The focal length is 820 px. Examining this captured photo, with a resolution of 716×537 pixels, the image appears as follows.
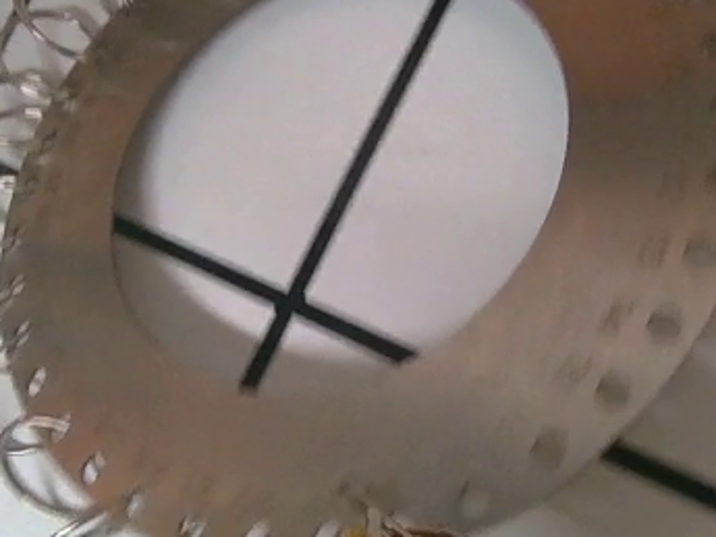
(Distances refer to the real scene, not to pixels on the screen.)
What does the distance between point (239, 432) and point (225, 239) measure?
3.9 centimetres

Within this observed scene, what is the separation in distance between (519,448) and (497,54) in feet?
0.24

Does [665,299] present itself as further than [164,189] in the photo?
No

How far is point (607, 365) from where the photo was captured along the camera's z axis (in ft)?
0.40

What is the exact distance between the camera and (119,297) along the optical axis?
159 mm

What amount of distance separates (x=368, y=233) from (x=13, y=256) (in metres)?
0.07

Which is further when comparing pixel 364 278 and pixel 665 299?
pixel 364 278

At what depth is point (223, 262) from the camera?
0.16 metres

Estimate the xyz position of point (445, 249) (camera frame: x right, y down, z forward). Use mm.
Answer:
(15, -3, 145)

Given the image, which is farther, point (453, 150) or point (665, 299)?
point (453, 150)

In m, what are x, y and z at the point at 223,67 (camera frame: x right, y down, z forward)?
(-0.028, -0.042, 0.172)

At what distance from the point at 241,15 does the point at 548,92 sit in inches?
2.66

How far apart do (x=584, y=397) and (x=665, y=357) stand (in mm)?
13

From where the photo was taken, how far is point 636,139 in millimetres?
133

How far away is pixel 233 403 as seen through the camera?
0.14 metres

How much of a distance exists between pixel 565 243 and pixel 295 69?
0.221ft

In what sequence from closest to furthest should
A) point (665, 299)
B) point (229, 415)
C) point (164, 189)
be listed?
point (665, 299), point (229, 415), point (164, 189)

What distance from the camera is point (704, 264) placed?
4.76 inches

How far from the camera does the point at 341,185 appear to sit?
0.15m

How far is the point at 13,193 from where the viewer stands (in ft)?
0.57

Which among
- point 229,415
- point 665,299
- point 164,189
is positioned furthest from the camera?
point 164,189

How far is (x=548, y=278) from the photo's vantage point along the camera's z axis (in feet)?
0.43

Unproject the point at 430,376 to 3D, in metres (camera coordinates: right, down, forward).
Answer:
(0.012, 0.018, 0.133)
